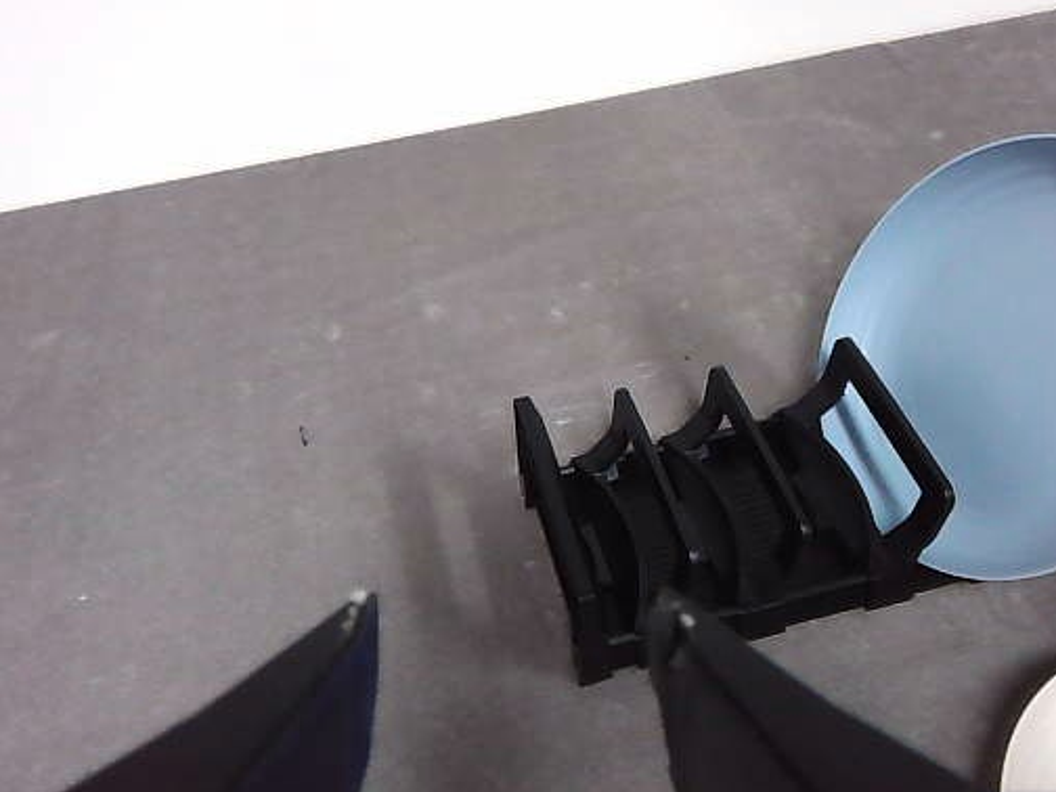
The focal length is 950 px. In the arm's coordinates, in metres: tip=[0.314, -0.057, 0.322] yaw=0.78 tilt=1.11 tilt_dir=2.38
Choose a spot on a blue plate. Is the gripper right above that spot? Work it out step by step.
Blue plate: pixel (1006, 298)
Going straight down, the gripper lands: below the image
Offset right in the image ≈ 0.225 m
Offset up in the image ≈ 0.290 m
Image right, in the arm's axes = (cos(yaw), sin(yaw)) = (cos(0.78), sin(0.78)) = (0.711, 0.703)
Image up, in the arm's axes = (-sin(yaw), cos(yaw)) = (-0.703, 0.711)
Move = offset right × image right + offset up × image up = 0.225 × (0.711, 0.703) + 0.290 × (-0.703, 0.711) = (-0.044, 0.364) m
Goal = tip + move = (0.314, -0.057) + (-0.044, 0.364) = (0.270, 0.307) m
Length of the move = √((-0.044)² + 0.364²) = 0.367 m
Lined up (within 0.02 m)? 0.367 ≥ 0.02, so no
